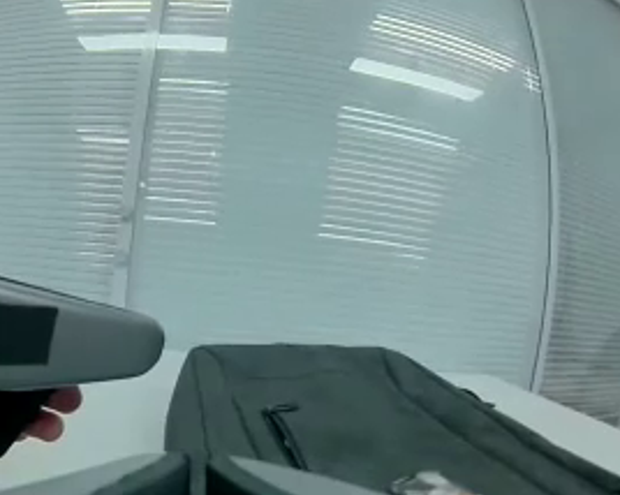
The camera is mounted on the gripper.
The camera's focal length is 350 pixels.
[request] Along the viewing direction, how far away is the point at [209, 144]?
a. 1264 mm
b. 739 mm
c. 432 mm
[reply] b
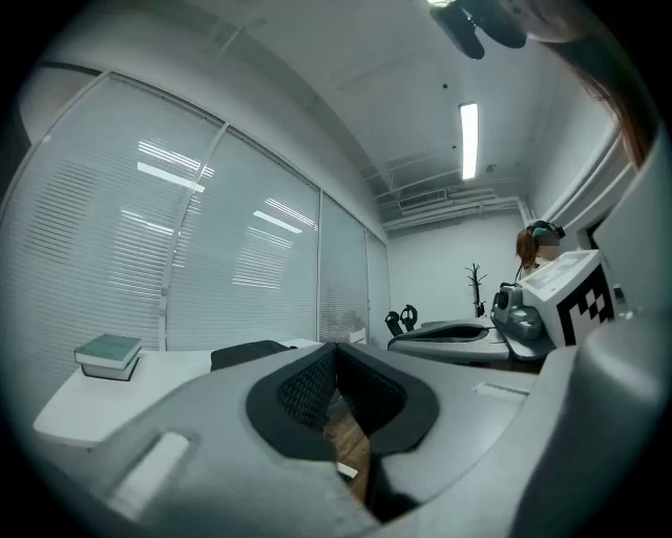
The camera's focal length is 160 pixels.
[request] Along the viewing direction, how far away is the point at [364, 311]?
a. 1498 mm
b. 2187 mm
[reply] b
